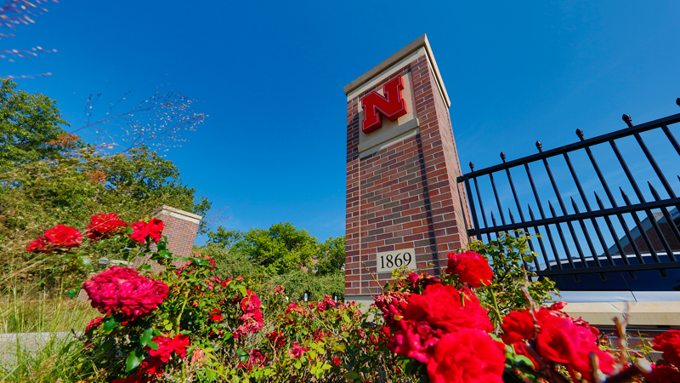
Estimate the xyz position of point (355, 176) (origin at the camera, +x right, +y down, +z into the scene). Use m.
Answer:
(0.28, -0.27, 4.19)

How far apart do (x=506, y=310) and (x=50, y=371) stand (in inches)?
146

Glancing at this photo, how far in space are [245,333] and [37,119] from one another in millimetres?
24873

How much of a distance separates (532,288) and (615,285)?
140 centimetres

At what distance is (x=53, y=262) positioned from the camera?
3.72 metres

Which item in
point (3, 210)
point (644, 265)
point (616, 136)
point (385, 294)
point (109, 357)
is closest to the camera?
point (385, 294)

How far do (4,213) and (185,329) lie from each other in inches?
126

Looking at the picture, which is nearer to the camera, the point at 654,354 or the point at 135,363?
the point at 135,363

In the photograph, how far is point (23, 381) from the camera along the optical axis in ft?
5.71

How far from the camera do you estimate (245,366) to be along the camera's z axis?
1929 mm

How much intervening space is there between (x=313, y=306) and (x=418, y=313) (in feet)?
6.49

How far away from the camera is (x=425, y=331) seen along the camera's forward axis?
707 mm

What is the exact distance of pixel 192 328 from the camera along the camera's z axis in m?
2.07

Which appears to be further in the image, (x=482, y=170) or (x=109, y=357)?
(x=482, y=170)

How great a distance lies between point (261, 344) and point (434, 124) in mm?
3540

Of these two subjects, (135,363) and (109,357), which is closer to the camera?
(135,363)

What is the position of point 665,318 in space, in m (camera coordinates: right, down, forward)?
(2.76, 1.07, 1.99)

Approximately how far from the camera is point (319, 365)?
1428 millimetres

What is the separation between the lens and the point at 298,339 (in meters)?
2.82

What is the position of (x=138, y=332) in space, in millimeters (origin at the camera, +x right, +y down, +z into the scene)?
(-1346, 942, 1575)

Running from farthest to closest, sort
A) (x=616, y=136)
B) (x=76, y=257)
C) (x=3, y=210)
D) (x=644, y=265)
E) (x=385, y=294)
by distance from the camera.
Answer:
(x=3, y=210), (x=616, y=136), (x=644, y=265), (x=76, y=257), (x=385, y=294)

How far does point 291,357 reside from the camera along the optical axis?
1589mm

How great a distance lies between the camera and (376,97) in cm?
434
